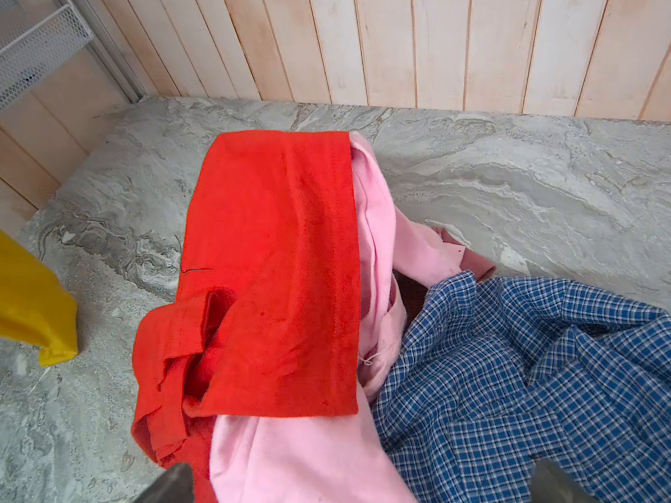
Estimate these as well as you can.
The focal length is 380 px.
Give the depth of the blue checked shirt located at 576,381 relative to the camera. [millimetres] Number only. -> 222
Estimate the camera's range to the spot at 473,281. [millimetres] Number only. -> 271
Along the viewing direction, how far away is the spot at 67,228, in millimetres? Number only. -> 569
